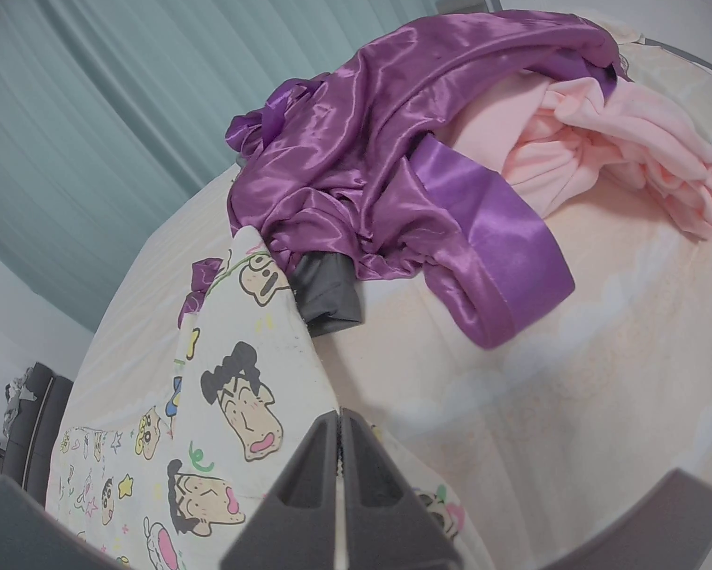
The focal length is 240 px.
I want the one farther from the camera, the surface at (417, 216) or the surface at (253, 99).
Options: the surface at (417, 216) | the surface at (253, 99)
the surface at (253, 99)
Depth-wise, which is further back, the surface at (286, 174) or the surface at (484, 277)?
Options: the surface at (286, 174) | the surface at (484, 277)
the surface at (286, 174)
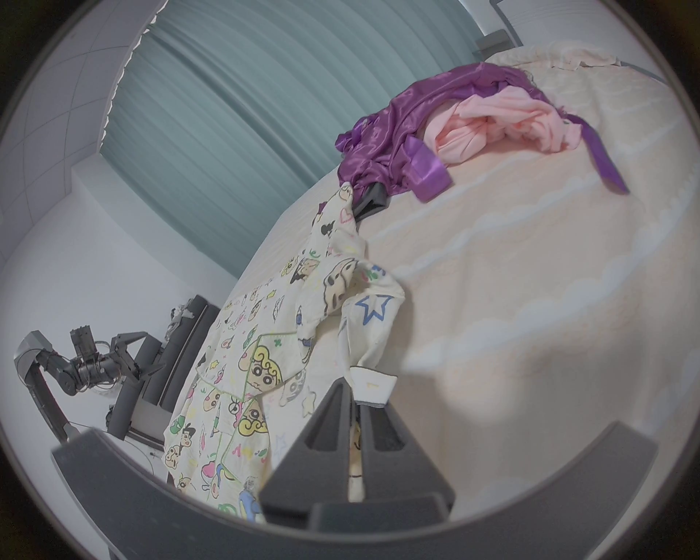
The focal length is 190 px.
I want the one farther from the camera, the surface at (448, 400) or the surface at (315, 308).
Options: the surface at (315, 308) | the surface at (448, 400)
the surface at (315, 308)
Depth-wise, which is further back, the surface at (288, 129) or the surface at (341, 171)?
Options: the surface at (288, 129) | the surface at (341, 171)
the surface at (288, 129)
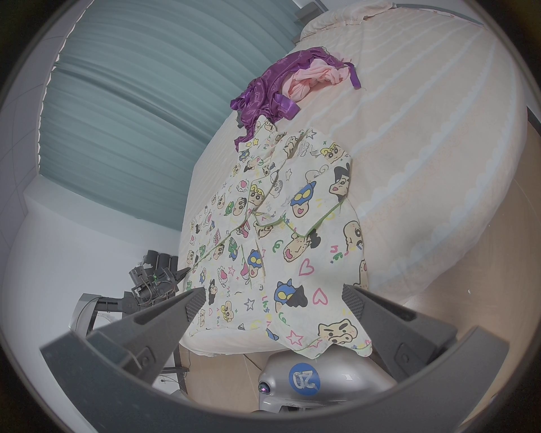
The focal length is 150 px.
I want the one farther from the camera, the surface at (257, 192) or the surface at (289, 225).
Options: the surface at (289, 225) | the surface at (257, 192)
the surface at (257, 192)
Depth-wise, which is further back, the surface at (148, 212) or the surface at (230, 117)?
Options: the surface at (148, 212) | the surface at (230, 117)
the surface at (148, 212)
